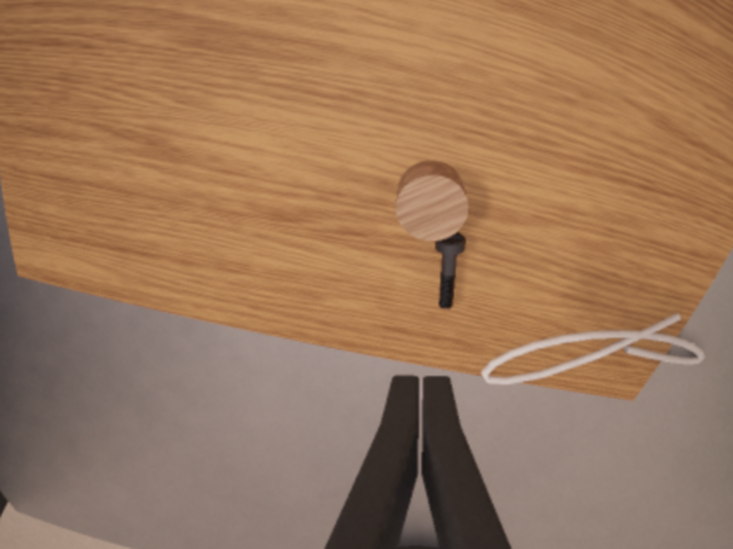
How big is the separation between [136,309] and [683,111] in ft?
1.076

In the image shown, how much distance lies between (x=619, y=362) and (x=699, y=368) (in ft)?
0.222

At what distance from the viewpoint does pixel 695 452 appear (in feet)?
1.091

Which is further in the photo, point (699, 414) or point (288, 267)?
point (699, 414)

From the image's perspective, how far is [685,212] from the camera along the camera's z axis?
22.3 cm

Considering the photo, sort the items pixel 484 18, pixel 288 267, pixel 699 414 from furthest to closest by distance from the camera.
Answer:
pixel 699 414 → pixel 288 267 → pixel 484 18

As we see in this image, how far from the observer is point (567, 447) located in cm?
33.1

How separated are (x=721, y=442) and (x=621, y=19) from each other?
1.158 feet

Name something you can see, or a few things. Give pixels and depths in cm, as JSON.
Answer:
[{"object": "bolt", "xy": [447, 269], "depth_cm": 24.3}, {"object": "cylinder", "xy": [432, 201], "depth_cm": 21.5}]

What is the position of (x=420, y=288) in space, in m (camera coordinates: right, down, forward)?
(0.029, 0.007, 0.264)

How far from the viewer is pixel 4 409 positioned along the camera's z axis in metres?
0.372

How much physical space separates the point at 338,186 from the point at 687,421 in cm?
31.2

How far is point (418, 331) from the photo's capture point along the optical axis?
281mm

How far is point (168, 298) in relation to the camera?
28.2 centimetres

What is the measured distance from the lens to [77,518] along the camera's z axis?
0.478 m

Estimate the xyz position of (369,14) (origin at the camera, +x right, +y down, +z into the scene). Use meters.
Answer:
(-0.001, -0.111, 0.192)

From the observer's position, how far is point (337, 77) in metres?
0.208
